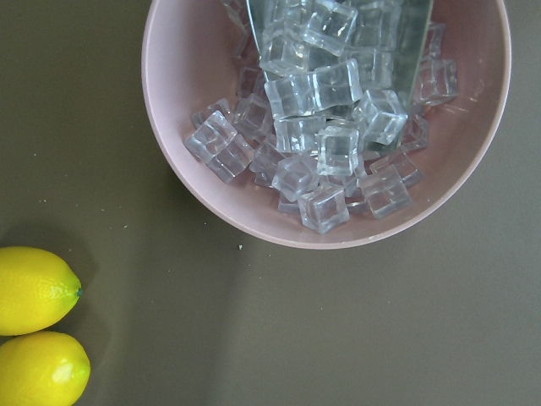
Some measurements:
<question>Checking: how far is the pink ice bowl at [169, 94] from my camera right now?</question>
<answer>about 24.4cm</answer>
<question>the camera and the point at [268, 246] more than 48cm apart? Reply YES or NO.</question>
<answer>NO</answer>
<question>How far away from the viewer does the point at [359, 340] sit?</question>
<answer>about 32.9cm</answer>
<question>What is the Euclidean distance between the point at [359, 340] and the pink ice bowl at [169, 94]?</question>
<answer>about 24.5cm</answer>
